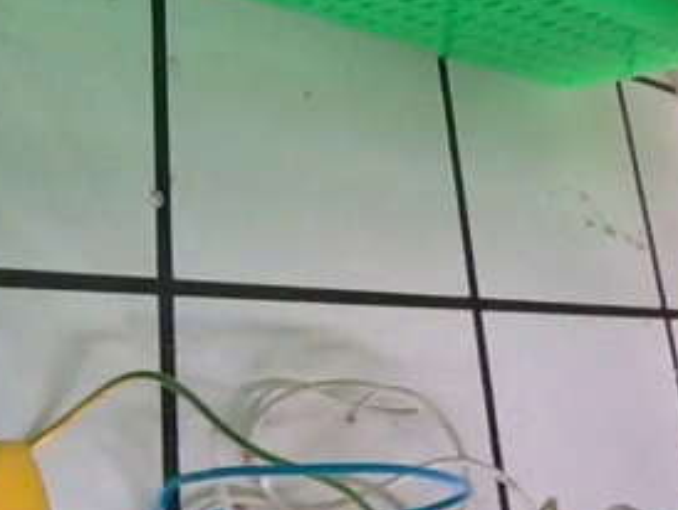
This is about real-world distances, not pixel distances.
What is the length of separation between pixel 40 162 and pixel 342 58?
0.319 ft

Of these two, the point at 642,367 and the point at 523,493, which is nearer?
the point at 523,493

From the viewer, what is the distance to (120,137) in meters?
0.236

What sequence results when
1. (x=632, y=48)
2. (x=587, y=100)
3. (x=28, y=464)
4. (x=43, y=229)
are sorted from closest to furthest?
1. (x=28, y=464)
2. (x=43, y=229)
3. (x=632, y=48)
4. (x=587, y=100)

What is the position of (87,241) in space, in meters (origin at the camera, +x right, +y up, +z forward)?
(-0.053, 0.004, 0.226)

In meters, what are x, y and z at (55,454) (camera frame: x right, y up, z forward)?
(-0.054, -0.038, 0.210)

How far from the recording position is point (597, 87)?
0.366 metres

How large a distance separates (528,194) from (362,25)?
3.32 inches

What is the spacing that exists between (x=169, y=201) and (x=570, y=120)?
0.168 metres

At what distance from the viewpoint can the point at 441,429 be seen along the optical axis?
0.894ft

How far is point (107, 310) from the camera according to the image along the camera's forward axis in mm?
225

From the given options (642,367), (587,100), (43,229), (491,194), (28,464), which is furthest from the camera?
(587,100)

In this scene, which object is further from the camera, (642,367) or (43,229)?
(642,367)

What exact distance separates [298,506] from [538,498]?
0.082 metres

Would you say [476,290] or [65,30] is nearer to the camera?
[65,30]

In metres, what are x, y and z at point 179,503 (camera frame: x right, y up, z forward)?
(-0.033, -0.052, 0.223)

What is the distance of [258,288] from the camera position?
0.249 meters

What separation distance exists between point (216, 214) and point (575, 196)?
0.474 ft

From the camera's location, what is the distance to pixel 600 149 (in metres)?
0.356

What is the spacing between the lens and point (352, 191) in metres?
0.276

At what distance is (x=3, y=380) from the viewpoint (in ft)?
0.683

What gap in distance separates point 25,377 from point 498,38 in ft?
0.498

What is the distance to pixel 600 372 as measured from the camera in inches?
12.60
